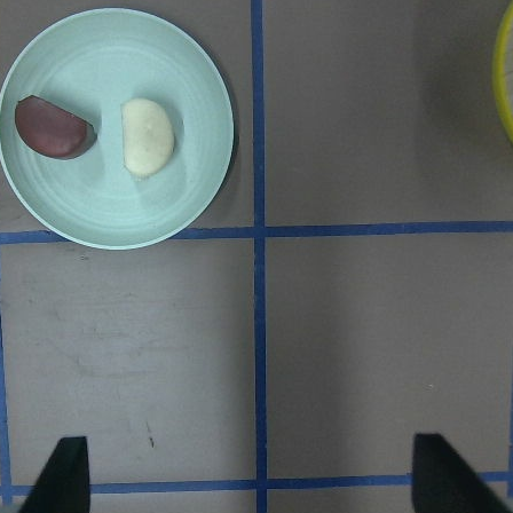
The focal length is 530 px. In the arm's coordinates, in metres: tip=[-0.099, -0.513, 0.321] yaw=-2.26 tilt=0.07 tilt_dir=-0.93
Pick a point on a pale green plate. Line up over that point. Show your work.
Pale green plate: pixel (100, 60)
Spot straight below the gripper: (216, 303)
Gap right in the image ≈ -0.096 m
Gap up in the image ≈ 0.217 m
Image right, in the arm's axes = (cos(yaw), sin(yaw)) = (cos(-2.26), sin(-2.26)) = (-0.636, -0.772)
Image up, in the arm's axes = (-sin(yaw), cos(yaw)) = (0.772, -0.636)
Move = gap right × image right + gap up × image up = -0.096 × (-0.636, -0.772) + 0.217 × (0.772, -0.636) = (0.229, -0.064) m
Goal = tip + move = (-0.099, -0.513) + (0.229, -0.064) = (0.130, -0.577) m
Length of the move = √(0.229² + (-0.064)²) = 0.238 m
Lined up to begin with (within 0.02 m)? 0.238 ≥ 0.02, so no
